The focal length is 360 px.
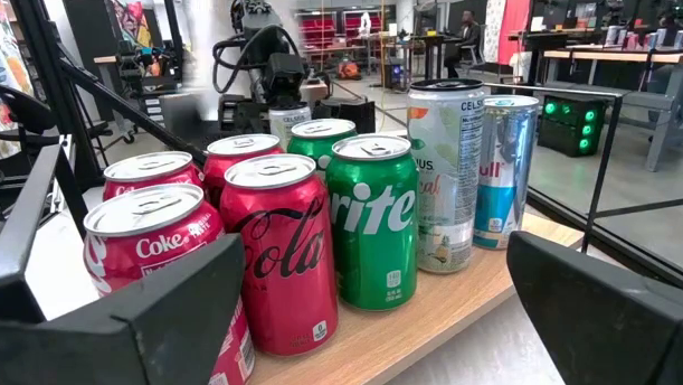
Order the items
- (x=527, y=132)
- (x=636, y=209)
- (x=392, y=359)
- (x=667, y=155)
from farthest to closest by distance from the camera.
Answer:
1. (x=667, y=155)
2. (x=636, y=209)
3. (x=527, y=132)
4. (x=392, y=359)

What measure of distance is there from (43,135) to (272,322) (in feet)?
9.816

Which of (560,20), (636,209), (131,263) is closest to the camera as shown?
(131,263)

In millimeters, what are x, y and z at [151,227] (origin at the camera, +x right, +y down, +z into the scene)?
(-86, 16, 163)

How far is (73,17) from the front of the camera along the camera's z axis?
4.042 metres

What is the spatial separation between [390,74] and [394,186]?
5028 millimetres

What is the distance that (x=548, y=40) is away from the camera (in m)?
3.457

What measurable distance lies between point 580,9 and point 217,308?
195.57 inches

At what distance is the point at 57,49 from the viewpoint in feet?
2.084

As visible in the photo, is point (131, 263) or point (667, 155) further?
point (667, 155)

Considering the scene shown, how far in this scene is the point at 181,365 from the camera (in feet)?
0.245

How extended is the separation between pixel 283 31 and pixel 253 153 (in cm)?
31.3

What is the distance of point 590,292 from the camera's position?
7.4cm

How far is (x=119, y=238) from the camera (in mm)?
164

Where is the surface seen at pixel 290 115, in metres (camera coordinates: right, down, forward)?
(-0.069, -0.103, 0.488)

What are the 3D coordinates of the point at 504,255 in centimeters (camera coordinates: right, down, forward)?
(15.1, 5.8, 33.2)

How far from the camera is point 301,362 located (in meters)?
0.240

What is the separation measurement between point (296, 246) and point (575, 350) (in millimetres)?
153

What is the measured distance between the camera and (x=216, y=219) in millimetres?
192

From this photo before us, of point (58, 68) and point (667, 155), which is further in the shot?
point (667, 155)

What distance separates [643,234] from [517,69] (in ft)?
9.172

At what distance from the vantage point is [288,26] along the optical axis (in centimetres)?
53.5

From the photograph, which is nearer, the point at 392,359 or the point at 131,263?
the point at 131,263
